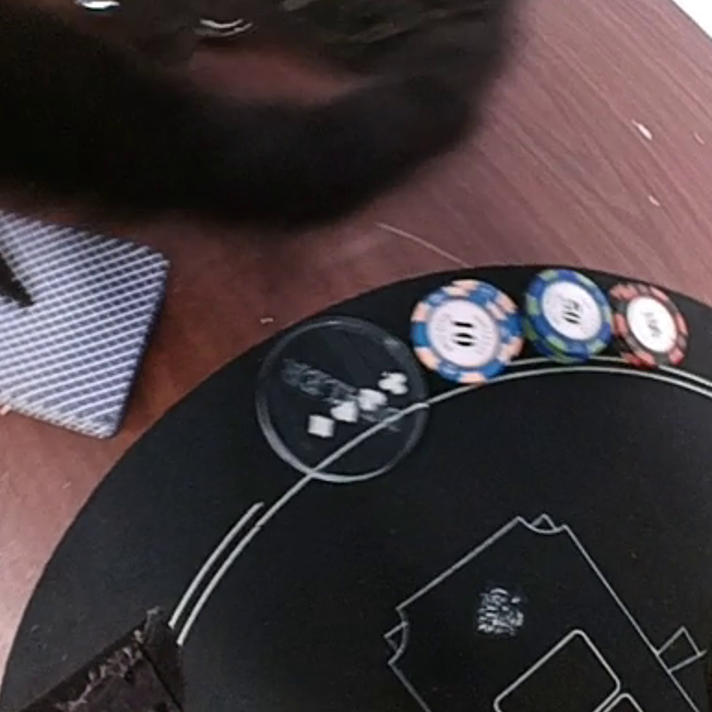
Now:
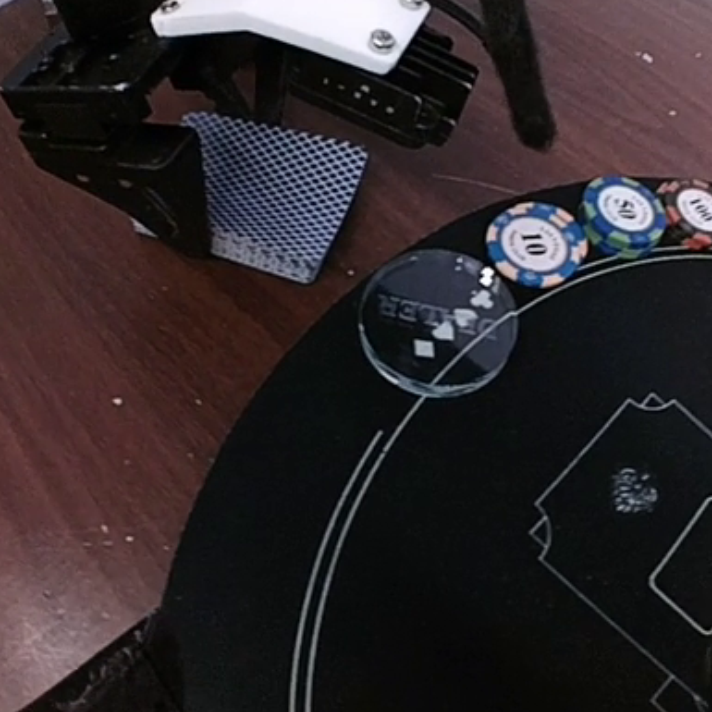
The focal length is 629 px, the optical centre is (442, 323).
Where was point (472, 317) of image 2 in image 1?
[379, 401]
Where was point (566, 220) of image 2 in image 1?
[506, 311]
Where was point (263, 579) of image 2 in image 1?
[117, 628]
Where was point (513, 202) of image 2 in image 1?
[456, 276]
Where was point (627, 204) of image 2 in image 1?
[575, 306]
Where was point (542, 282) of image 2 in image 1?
[461, 378]
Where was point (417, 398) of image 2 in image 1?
[301, 476]
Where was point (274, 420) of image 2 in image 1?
[154, 469]
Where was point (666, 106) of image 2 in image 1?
[649, 191]
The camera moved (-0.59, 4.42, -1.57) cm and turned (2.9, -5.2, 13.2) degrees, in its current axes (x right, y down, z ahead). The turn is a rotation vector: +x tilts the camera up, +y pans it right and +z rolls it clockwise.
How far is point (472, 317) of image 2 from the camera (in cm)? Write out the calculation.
Same point in image 1: (379, 401)
Lens distortion: small
With the camera's turn undone = (379, 401) rotated by (-2.9, 5.2, -13.2) degrees = (459, 439)
Shift in y = 439 − 317 = 122 px
Pixels from centre = 439 − 323 = 116 px
Depth = (focal length × move down − pixels from centre × move ahead) ÷ shift = (629 × 4.42 − 116 × (-1.57)) ÷ 122 = (2780.18 − (-182.12)) ÷ 122 = 2962.3 ÷ 122 = 24.3 cm
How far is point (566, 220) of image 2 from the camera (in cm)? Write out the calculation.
Same point in image 1: (506, 311)
Lens distortion: small
With the camera's turn undone = (506, 311) rotated by (-2.9, 5.2, -13.2) degrees = (563, 322)
Shift in y = 322 − 220 = 102 px
Pixels from centre = 322 − 323 = -1 px
Depth = (focal length × move down − pixels from centre × move ahead) ÷ shift = (629 × 4.42 − (-1) × (-1.57)) ÷ 102 = (2780.18 − 1.57) ÷ 102 = 2778.61 ÷ 102 = 27.2 cm
